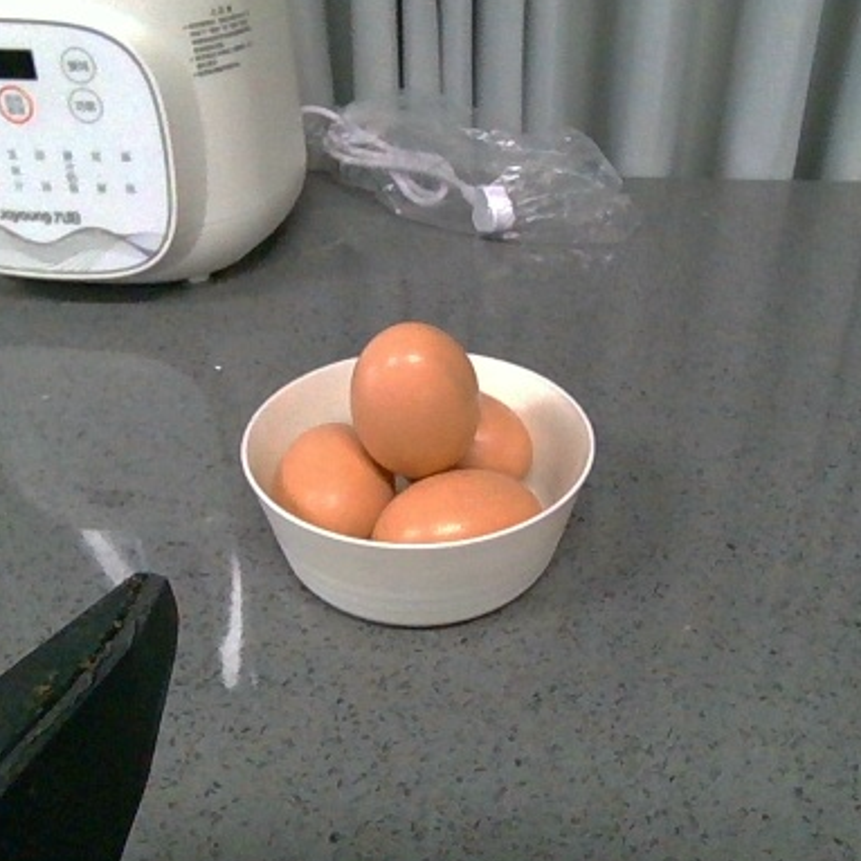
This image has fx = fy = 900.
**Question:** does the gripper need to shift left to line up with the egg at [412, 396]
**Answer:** Yes.

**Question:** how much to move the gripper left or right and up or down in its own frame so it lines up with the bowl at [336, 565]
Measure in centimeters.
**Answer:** left by 4, down by 11

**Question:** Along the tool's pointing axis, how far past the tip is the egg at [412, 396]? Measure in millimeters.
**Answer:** 167

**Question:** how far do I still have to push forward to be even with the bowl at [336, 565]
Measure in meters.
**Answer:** 0.13

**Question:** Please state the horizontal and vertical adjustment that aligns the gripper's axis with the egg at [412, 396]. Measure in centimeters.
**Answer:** left by 2, down by 7

